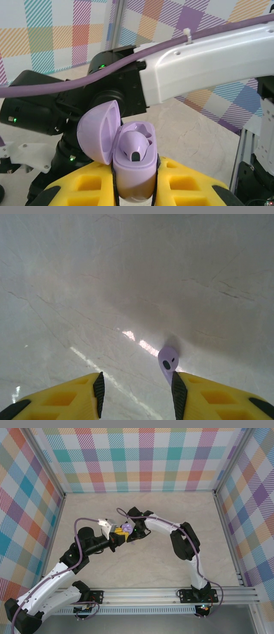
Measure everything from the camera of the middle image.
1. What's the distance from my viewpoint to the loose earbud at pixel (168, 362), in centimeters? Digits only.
10.3
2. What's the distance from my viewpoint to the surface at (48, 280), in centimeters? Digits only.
14.5
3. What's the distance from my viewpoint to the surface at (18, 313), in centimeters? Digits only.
17.4
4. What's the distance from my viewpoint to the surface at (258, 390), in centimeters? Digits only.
10.2
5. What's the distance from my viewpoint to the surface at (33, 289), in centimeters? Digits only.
15.6
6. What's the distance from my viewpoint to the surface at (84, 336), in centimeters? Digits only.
14.6
